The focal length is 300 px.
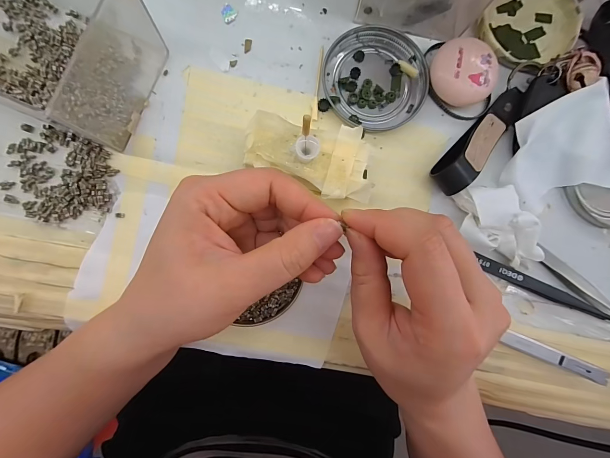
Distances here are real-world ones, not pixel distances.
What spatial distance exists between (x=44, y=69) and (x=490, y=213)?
33.2 centimetres

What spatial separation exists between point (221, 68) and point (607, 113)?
0.289 meters

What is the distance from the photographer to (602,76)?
22.3cm

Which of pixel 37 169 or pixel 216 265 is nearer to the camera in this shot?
pixel 216 265

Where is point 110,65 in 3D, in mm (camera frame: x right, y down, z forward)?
(-139, -117, 215)

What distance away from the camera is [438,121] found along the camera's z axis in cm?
23.6

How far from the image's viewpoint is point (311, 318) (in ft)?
0.747

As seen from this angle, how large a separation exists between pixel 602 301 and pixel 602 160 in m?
0.106

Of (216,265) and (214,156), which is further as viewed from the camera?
(214,156)

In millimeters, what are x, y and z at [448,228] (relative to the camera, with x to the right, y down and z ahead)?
(64, 0, 133)

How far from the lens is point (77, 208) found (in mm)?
211

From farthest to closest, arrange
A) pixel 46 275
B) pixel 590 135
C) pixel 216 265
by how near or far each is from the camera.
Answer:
pixel 590 135 > pixel 46 275 > pixel 216 265

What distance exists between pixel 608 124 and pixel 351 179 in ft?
0.665

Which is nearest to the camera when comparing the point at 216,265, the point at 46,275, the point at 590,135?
the point at 216,265

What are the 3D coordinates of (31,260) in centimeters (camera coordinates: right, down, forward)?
(-18.7, 2.1, 20.5)

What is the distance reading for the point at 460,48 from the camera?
0.706 ft

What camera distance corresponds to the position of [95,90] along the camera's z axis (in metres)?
0.209

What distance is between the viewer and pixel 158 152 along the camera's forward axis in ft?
0.724

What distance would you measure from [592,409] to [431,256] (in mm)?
243

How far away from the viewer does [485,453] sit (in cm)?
22.3

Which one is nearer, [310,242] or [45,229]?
[310,242]

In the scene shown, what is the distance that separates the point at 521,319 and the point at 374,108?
0.644 feet

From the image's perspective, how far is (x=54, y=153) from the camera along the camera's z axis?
21.6cm
